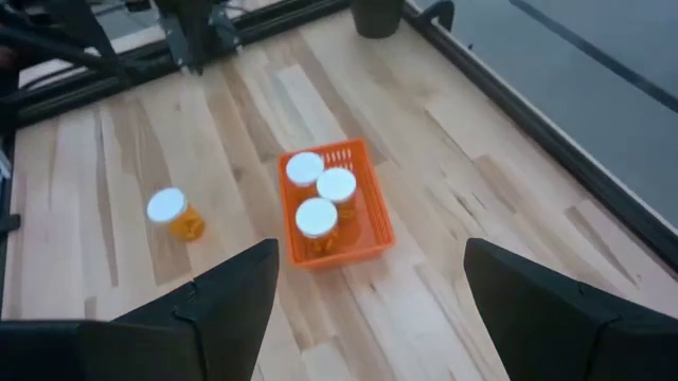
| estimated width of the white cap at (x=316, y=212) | 4.5 cm |
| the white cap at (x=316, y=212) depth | 37.4 cm |
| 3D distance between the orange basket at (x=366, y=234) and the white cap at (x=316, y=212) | 8.4 cm |
